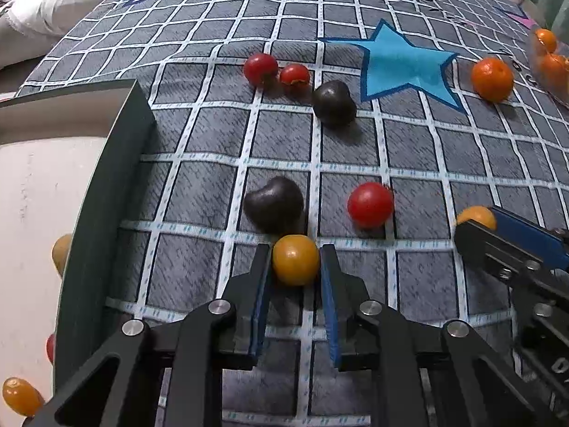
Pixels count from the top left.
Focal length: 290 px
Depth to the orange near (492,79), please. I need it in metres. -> Roughly 0.177 metres.
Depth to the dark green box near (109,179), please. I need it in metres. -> Roughly 0.119 metres.
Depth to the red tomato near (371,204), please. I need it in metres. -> Roughly 0.126 metres.
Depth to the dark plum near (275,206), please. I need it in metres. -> Roughly 0.122 metres.
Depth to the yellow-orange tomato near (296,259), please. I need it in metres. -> Roughly 0.109 metres.
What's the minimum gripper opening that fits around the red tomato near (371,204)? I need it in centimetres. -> Roughly 2.3 centimetres.
